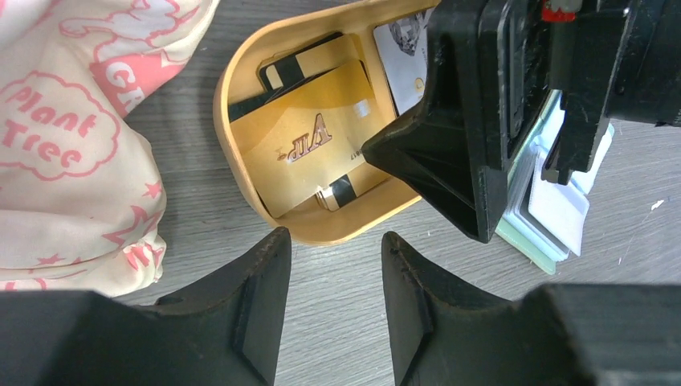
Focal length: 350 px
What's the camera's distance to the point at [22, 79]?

Somewhere near 106 millimeters.

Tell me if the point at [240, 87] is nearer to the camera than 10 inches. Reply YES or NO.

YES.

